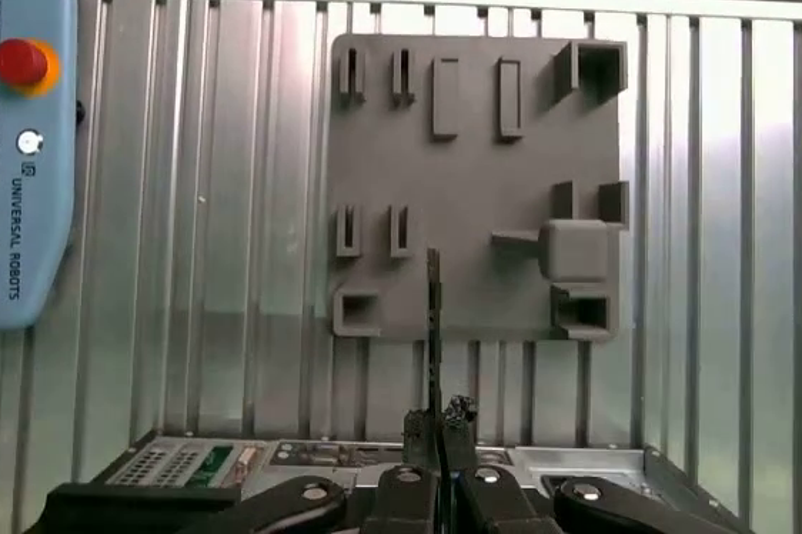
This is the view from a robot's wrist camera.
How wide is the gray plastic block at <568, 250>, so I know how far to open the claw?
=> I'd put it at 3.1 cm.
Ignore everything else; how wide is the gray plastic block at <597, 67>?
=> Around 4.7 cm across.
